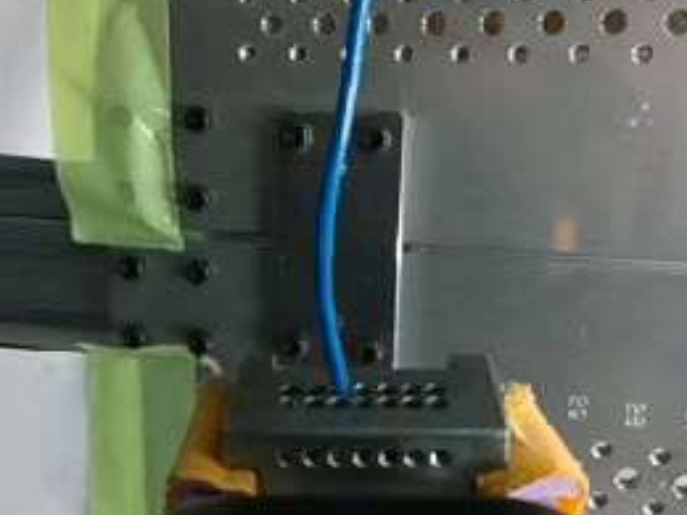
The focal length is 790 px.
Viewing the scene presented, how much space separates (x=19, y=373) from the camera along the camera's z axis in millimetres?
353

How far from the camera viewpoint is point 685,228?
27.2 cm

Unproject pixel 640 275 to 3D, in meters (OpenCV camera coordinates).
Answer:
(0.104, 0.007, 0.278)

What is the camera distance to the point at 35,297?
0.350m

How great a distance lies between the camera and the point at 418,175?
29.3cm

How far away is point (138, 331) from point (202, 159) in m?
0.077

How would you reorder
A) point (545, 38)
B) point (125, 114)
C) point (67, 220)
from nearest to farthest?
1. point (545, 38)
2. point (125, 114)
3. point (67, 220)

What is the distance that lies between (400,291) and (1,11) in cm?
19.6

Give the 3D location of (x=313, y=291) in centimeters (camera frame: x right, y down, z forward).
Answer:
(-1.2, 1.3, 30.7)

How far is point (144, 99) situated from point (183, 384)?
11.6 centimetres

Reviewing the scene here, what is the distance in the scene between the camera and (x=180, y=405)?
33.3cm

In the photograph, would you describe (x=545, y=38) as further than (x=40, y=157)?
No

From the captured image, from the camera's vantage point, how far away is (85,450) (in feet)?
1.146

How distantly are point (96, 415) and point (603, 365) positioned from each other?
212 mm

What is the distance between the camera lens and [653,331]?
10.99 inches

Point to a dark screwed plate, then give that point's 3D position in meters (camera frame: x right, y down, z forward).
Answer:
(368, 265), at (0.009, 0.003, 0.300)

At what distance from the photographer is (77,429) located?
0.349 m

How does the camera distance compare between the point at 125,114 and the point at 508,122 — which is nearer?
the point at 508,122
